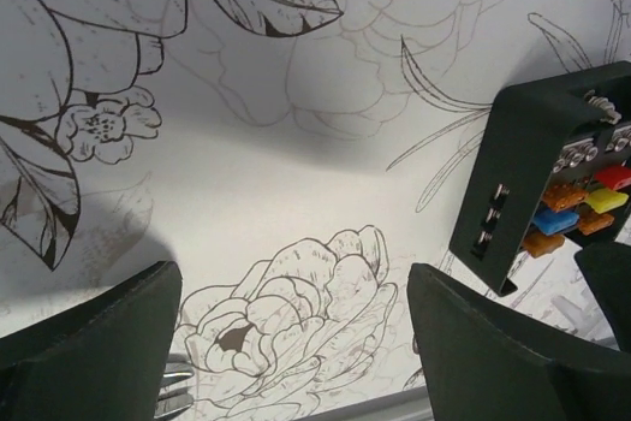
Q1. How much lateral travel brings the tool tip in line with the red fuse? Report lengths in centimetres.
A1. right by 14.5 cm

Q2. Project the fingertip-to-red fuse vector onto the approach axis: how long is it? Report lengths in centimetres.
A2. 6.0 cm

